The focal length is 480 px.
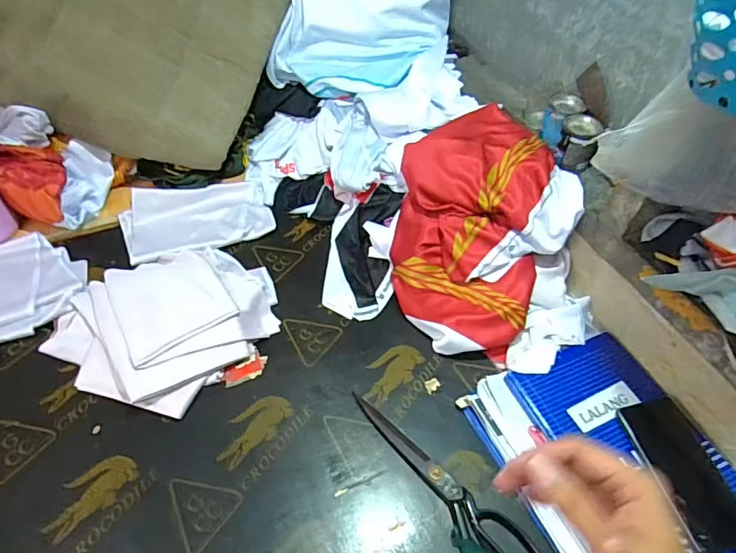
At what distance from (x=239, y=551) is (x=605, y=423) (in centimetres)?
46.1

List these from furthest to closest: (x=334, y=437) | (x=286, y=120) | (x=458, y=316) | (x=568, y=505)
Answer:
1. (x=286, y=120)
2. (x=458, y=316)
3. (x=334, y=437)
4. (x=568, y=505)

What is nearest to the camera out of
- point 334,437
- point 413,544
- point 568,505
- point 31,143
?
point 568,505

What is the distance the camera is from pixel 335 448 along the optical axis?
2.002ft

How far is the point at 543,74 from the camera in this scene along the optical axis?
74.6cm

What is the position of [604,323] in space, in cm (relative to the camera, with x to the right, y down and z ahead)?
(34.2, 6.8, 70.9)

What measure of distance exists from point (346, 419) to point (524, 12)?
0.659m

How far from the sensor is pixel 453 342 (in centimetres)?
67.7

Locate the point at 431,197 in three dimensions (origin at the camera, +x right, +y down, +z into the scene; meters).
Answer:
(0.094, -0.117, 0.719)

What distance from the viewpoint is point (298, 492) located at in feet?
1.888

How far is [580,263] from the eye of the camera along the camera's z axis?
2.329 ft

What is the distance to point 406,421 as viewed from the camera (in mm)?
636

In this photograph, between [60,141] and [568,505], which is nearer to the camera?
[568,505]

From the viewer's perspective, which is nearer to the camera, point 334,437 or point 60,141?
point 334,437

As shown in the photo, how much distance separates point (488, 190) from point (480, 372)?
10.11 inches

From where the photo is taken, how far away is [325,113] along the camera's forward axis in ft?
2.915

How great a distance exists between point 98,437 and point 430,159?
0.595 metres

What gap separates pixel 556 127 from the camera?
2.280 ft

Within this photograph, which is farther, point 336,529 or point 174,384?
point 174,384

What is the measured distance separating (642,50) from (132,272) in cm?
75.4

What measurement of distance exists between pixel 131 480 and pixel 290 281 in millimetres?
351

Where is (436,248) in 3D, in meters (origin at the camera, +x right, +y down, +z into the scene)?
(0.102, -0.043, 0.730)

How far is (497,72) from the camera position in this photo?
2.773 feet
